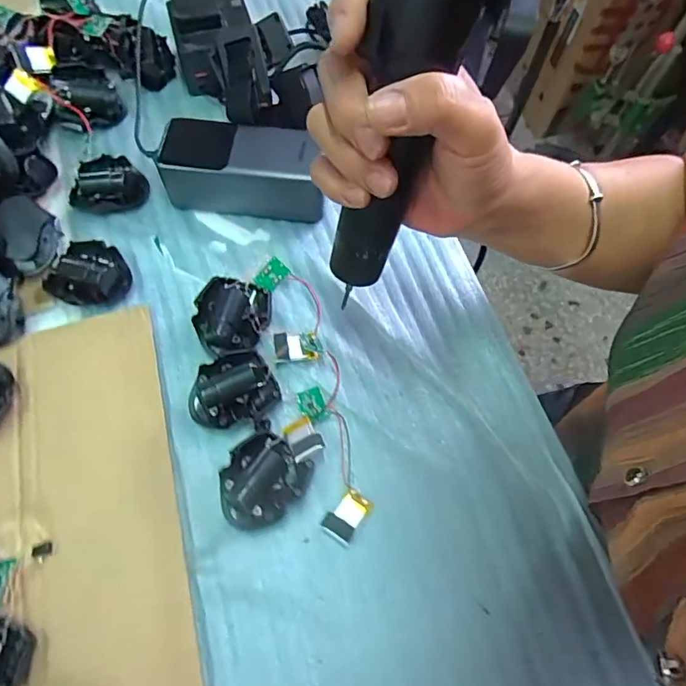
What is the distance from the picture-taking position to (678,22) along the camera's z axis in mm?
1107

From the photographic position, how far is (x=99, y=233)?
398 millimetres

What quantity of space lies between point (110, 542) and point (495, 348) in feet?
0.970

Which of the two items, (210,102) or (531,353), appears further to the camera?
(531,353)

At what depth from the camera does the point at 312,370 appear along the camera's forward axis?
0.354m

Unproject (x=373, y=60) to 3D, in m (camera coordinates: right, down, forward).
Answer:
(0.013, -0.125, 0.219)

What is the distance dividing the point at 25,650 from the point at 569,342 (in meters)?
1.157

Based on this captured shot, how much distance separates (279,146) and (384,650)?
36.0 cm

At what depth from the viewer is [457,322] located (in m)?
0.379

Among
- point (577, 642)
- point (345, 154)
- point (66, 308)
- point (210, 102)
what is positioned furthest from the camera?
point (210, 102)

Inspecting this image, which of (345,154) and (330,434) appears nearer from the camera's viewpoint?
(345,154)

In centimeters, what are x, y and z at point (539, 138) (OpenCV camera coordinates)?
(59.3, -61.6, 148.5)

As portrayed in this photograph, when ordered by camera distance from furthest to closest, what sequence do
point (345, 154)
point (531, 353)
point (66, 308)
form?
1. point (531, 353)
2. point (66, 308)
3. point (345, 154)

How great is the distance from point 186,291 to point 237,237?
0.206 feet

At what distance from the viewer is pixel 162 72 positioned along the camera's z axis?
18.30 inches

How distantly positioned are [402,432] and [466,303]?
4.69 inches

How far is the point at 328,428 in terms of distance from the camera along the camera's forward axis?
1.101 feet

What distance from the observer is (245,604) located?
0.288 meters

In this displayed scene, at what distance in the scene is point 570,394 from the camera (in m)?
0.510

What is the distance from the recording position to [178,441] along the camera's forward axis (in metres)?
0.333

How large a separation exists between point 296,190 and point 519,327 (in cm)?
93.8

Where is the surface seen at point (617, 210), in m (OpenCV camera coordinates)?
(0.179, -0.086, 0.319)

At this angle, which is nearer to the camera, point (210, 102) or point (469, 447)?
point (469, 447)
